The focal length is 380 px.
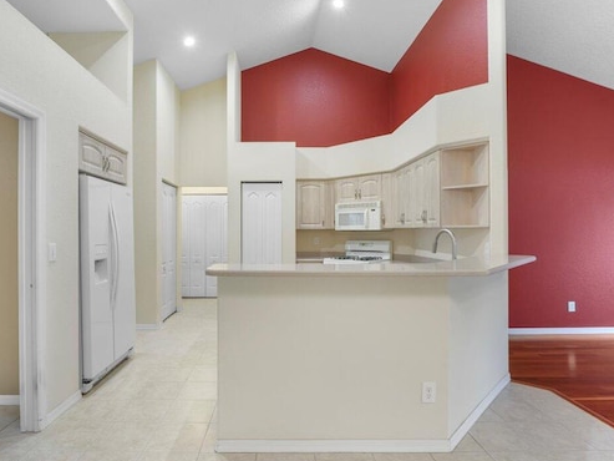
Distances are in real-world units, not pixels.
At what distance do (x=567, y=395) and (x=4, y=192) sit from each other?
4.60 meters

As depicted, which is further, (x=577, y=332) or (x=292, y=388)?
(x=577, y=332)

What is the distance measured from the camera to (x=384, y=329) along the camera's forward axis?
226 cm

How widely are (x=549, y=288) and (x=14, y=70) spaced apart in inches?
228

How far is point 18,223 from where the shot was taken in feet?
8.33

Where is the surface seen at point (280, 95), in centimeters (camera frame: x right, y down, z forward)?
(-46, -231, 649)

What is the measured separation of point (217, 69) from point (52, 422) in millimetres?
5393

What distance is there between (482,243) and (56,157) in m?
3.56

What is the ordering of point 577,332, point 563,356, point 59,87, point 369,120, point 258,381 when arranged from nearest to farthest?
point 258,381 → point 59,87 → point 563,356 → point 577,332 → point 369,120

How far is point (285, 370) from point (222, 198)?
17.5ft

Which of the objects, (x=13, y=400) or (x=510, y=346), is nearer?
(x=13, y=400)

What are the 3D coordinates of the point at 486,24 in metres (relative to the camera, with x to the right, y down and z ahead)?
(1.54, -1.79, 3.45)

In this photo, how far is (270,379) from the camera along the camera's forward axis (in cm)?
221

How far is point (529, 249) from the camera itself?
16.5 feet

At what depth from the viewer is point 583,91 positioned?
500cm

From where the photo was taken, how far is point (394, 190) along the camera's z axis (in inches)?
203

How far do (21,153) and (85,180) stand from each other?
0.59m

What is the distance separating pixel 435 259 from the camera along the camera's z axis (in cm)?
424

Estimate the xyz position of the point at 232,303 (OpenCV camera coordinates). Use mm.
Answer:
(-439, 423, 2195)

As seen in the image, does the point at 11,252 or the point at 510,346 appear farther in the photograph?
the point at 510,346

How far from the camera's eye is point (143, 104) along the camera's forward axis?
4.99 metres

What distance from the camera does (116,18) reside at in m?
3.52

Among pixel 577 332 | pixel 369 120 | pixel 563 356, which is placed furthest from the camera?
pixel 369 120
